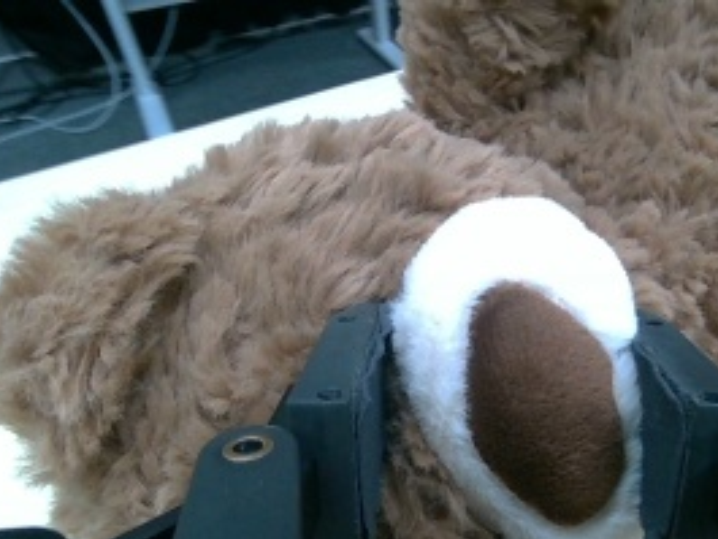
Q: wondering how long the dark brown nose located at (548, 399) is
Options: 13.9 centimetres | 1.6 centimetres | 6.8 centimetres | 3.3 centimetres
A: 3.3 centimetres
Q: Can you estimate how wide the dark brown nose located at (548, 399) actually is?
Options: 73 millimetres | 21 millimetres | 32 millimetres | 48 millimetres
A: 21 millimetres
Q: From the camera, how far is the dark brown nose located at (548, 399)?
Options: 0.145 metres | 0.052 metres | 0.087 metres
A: 0.087 metres
